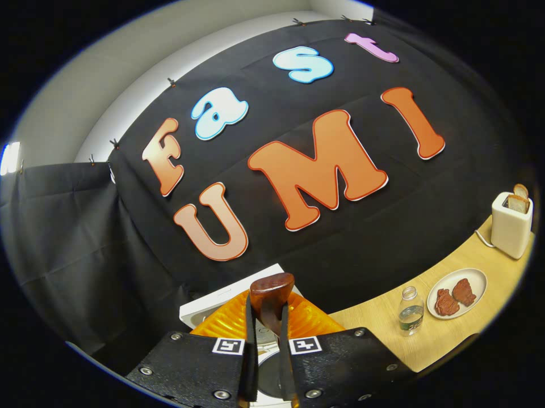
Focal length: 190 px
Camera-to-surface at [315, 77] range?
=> 466mm.
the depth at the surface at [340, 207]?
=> 523mm.
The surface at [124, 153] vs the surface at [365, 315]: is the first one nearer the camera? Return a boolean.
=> False
